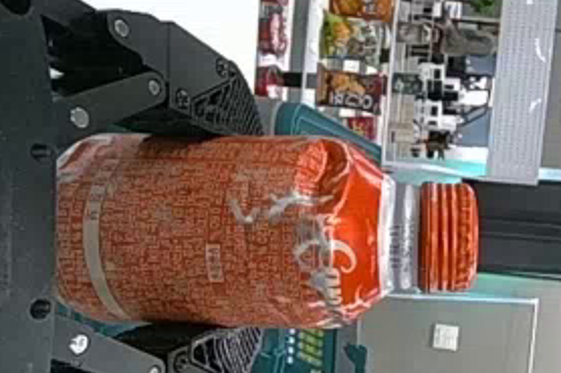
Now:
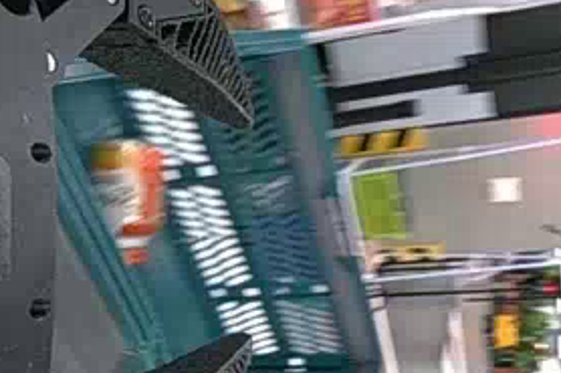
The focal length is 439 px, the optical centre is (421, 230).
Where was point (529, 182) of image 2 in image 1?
[469, 334]
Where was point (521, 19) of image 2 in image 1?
[495, 189]
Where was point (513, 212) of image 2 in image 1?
[448, 361]
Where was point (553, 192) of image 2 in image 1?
[490, 348]
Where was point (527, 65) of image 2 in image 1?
[496, 226]
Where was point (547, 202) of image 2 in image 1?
[483, 357]
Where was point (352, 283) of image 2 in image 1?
out of view
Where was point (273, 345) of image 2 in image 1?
out of view
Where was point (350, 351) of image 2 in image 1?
out of view
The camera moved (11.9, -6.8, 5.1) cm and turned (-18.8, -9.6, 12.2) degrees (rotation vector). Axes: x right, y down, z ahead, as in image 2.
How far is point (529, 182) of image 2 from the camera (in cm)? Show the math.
In image 1: (469, 334)
Lens distortion: small
With the camera's turn undone = (469, 334) rotated by (18.8, 9.6, -12.2) degrees = (550, 169)
Parallax in x = 550 - 529 = 21 px
Pixels from centre = 550 - 421 = 129 px
Depth = (focal length * move right - pixels from centre * move ahead) / parallax = (439 * 11.9 - 129 * 5.1) / 21 = (5224.1 - 657.9) / 21 = 4566.2 / 21 = 217.4 cm
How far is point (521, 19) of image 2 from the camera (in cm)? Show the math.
In image 1: (495, 189)
Lens distortion: small
With the camera's turn undone = (495, 189) rotated by (18.8, 9.6, -12.2) degrees = (556, 2)
Parallax in x = 556 - 521 = 35 px
Pixels from centre = 556 - 421 = 135 px
Depth = (focal length * move right - pixels from centre * move ahead) / parallax = (439 * 11.9 - 135 * 5.1) / 35 = (5224.1 - 688.5) / 35 = 4535.6 / 35 = 129.6 cm
